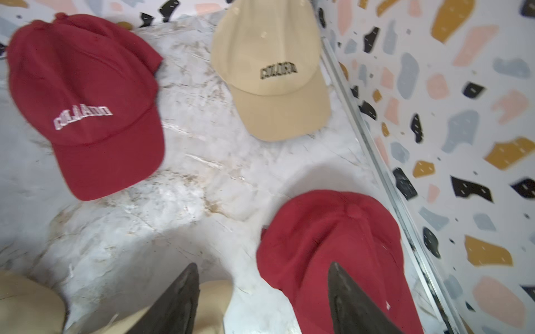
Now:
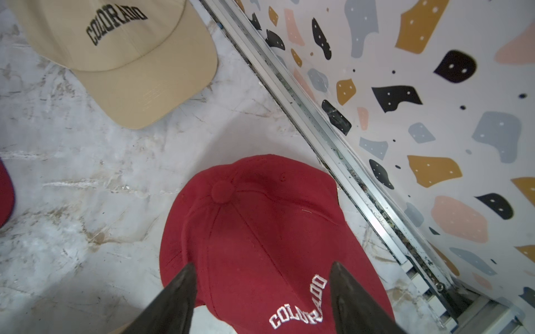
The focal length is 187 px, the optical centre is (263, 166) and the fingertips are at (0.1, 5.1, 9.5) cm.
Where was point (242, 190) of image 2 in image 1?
[362, 216]
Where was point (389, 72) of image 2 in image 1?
[471, 171]
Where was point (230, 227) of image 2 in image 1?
[352, 237]
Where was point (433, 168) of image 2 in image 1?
[487, 252]
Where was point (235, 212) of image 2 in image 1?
[358, 229]
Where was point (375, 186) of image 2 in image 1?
[422, 251]
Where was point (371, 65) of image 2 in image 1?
[456, 161]
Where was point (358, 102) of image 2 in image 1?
[432, 181]
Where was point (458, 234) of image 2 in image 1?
[494, 315]
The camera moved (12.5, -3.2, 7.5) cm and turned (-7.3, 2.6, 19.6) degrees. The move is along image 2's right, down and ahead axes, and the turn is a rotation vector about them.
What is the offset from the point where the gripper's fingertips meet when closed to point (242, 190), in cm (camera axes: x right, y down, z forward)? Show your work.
Same point in image 1: (362, 216)
Lens distortion: small
With the camera's turn undone = (362, 216) rotated by (7.3, -2.6, -19.6) degrees = (357, 158)
Parallax in x = 357 − 242 = 115 px
Pixels from centre = 357 − 263 = 94 px
Depth = (focal length × move right − pixels from centre × move ahead) / parallax = (187 × 12.5 − 94 × 7.5) / 115 = (2337.5 − 705) / 115 = 1632.5 / 115 = 14.2 cm
Right of the camera = (x − centre x) × depth / focal length = (242 − 263) × 14.2 / 187 = -1.6 cm
Down from the camera = (y − centre y) × depth / focal length = (190 − 166) × 14.2 / 187 = 1.8 cm
From the fingertips = (right, down, depth) − fingertips = (-1.6, 1.8, 14.2) − (0.1, 5.1, 9.5) = (-1.7, -3.3, 4.7) cm
Would closing now pinch that exact spot? no
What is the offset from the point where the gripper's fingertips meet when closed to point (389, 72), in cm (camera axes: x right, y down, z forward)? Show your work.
Same point in image 1: (471, 171)
Lens distortion: small
With the camera's turn undone = (471, 171) rotated by (7.3, -2.6, -19.6) degrees = (444, 80)
Parallax in x = 444 − 389 = 55 px
Pixels from centre = 444 − 263 = 181 px
Depth = (focal length × move right − pixels from centre × move ahead) / parallax = (187 × 12.5 − 181 × 7.5) / 55 = (2337.5 − 1357.5) / 55 = 980 / 55 = 17.8 cm
Right of the camera ≈ 12.0 cm
Down from the camera ≈ -8.4 cm
From the fingertips = (right, down, depth) − fingertips = (12.0, -8.4, 17.8) − (0.1, 5.1, 9.5) = (11.9, -13.5, 8.3) cm
Would closing now pinch that exact spot? no
